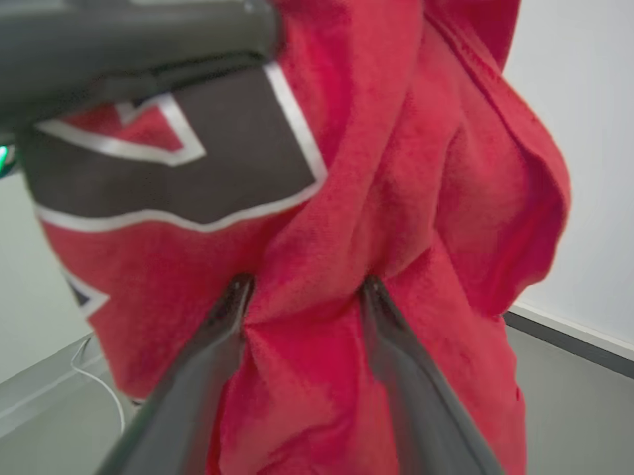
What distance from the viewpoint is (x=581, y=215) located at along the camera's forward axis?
1.820ft

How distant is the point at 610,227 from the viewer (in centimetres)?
53.0

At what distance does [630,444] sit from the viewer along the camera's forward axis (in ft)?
1.500

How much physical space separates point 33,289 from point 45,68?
0.620 meters

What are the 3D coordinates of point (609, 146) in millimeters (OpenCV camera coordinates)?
(449, -140, 492)

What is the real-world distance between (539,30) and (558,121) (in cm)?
14.1

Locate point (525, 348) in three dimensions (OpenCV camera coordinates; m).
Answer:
(0.434, 0.230, 0.652)

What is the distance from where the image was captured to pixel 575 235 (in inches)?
22.58

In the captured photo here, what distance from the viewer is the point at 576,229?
568 millimetres

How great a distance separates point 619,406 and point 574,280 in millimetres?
230

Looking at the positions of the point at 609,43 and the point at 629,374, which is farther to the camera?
the point at 629,374

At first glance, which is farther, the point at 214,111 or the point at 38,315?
the point at 38,315

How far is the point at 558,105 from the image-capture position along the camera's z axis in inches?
20.46

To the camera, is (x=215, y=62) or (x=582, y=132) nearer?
(x=215, y=62)

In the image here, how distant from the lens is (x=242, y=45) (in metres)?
0.082

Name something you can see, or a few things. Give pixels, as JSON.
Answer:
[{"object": "red jersey", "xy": [417, 197]}]

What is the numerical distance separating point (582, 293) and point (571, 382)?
0.169 m

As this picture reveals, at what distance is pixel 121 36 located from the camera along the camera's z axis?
73mm
